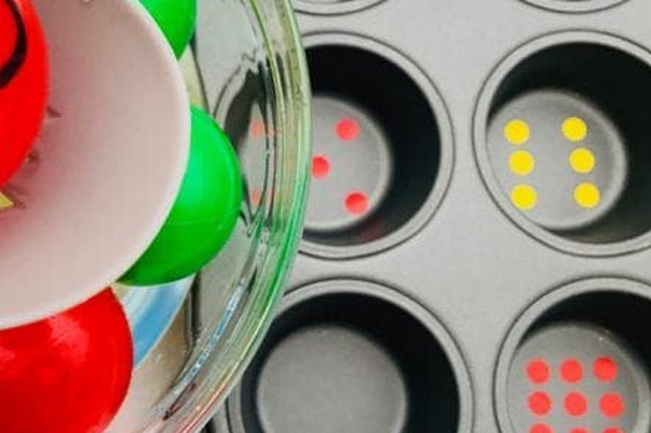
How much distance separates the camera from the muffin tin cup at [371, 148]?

Around 58.8 centimetres

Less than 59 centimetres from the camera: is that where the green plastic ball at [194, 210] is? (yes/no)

Yes

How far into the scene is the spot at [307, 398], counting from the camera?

Around 56.0 centimetres

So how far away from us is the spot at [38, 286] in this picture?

Around 40.2 centimetres

